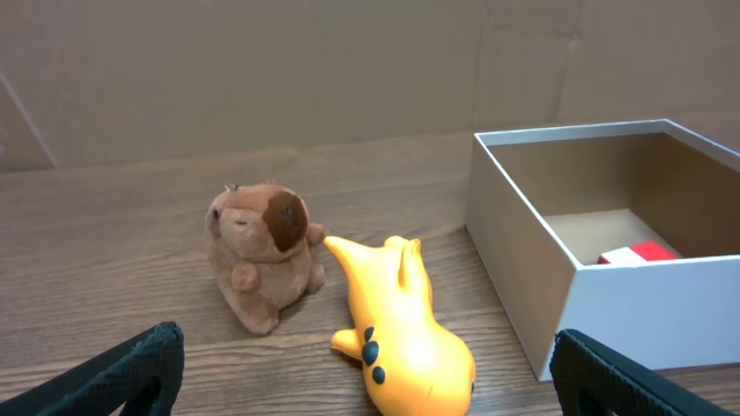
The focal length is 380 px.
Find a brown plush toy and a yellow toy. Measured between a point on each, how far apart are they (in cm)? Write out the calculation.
Brown plush toy: at (263, 236), depth ≈ 25.7 cm
Yellow toy: at (414, 356), depth ≈ 20.1 cm
Offset across the image ≈ 11.4 cm
Depth offset = 25.7 - 20.1 = 5.6 cm
Straight-line distance = √(offset across the image² + depth offset²) = √(11.4² + 5.6²) = 12.7 cm
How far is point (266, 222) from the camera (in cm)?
25.8
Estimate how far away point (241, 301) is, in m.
0.28
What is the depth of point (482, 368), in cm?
26.3
